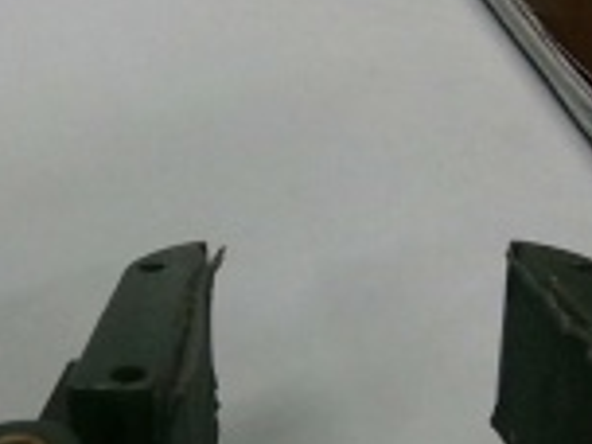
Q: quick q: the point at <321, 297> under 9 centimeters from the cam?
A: no
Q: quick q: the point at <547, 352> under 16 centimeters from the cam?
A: yes
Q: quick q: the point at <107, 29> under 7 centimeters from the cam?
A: no
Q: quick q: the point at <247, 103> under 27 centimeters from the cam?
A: yes
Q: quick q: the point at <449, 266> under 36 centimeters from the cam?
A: yes
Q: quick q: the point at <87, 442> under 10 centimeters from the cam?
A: yes
